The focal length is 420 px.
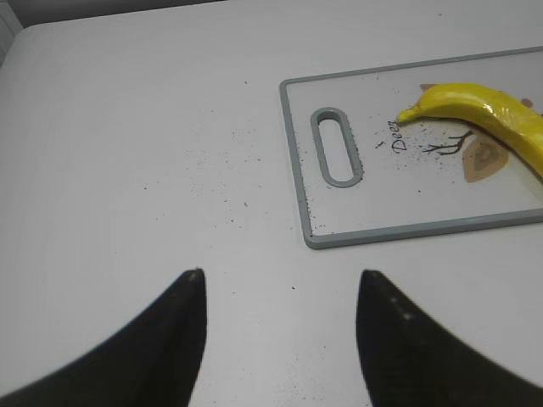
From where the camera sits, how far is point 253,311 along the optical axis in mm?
343

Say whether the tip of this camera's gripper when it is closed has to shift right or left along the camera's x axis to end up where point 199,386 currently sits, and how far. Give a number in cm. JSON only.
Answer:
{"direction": "left", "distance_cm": 5.8}

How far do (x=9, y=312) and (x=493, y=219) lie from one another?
426 mm

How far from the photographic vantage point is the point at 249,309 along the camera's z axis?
0.344 m

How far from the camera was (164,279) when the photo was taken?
36.6 cm

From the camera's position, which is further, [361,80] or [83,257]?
[361,80]

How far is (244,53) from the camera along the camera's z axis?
1.795 feet

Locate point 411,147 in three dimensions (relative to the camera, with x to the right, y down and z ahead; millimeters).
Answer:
(140, -44, 424)

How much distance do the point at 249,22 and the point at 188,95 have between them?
6.35 inches

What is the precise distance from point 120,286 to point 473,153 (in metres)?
0.355

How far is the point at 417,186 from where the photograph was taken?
1.295ft

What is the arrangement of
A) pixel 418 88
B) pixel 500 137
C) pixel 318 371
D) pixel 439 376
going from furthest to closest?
pixel 418 88
pixel 500 137
pixel 318 371
pixel 439 376

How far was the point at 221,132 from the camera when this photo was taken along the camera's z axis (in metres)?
0.466

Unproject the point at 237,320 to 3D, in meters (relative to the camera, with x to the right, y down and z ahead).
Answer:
(-0.029, 0.105, 0.339)

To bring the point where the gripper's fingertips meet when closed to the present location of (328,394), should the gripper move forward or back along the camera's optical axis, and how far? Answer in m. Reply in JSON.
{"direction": "forward", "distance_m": 0.183}

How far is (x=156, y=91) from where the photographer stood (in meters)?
0.515

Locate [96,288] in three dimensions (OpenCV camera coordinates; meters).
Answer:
(-0.155, 0.085, 0.366)

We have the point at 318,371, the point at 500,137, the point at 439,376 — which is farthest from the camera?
the point at 500,137

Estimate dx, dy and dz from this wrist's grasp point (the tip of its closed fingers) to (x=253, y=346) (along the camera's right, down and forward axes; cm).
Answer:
(-1.8, 8.9, 20.6)

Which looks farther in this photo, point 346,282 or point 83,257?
point 83,257

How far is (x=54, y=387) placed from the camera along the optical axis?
65mm

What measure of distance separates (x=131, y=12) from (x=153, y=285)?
453 mm

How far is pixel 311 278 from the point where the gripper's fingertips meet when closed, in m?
0.241

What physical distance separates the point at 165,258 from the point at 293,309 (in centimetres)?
12.6

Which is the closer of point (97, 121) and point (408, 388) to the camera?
point (408, 388)

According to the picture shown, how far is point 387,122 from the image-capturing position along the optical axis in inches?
17.59

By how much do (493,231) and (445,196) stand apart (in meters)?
0.050
